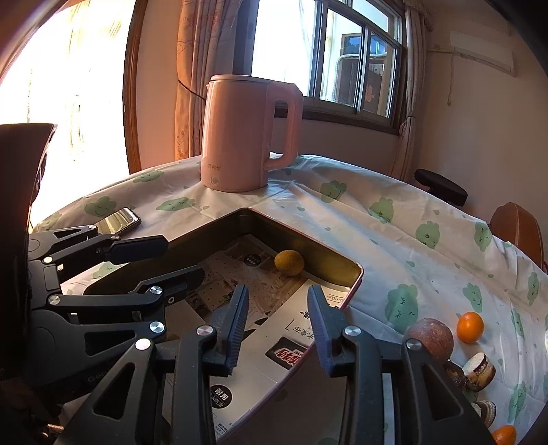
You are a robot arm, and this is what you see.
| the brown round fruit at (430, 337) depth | 11.3 cm |
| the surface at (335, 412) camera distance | 10.5 cm |
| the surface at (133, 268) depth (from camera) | 15.0 cm |
